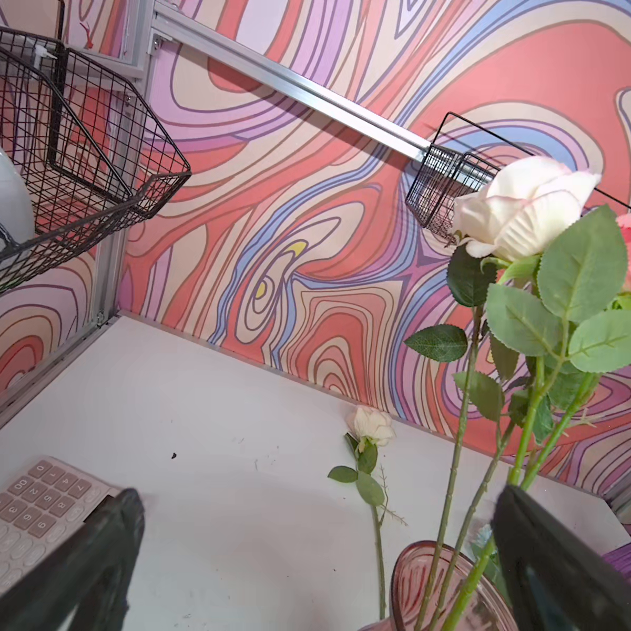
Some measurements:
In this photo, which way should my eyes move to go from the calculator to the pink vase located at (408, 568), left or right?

right

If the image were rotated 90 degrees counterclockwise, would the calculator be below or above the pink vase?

below

